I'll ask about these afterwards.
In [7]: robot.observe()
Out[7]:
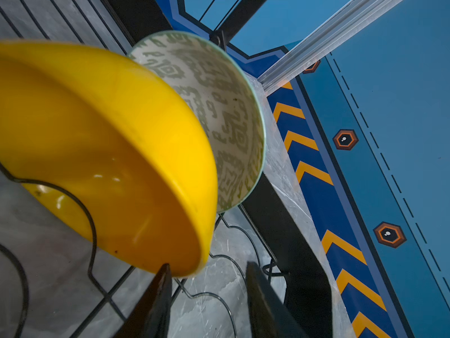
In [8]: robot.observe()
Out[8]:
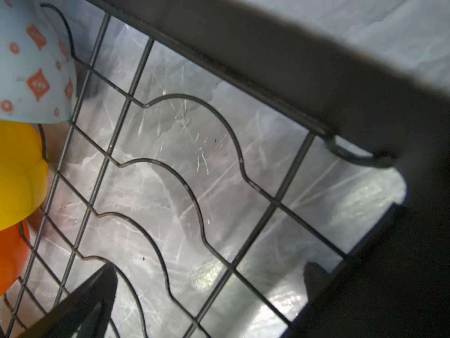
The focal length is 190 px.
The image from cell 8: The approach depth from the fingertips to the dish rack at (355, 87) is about 0.03 m.
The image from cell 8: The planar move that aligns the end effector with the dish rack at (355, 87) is 0.06 m to the right and 0.08 m up.
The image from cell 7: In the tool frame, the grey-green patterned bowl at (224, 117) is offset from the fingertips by 0.01 m to the right, 0.06 m up and 0.07 m forward.
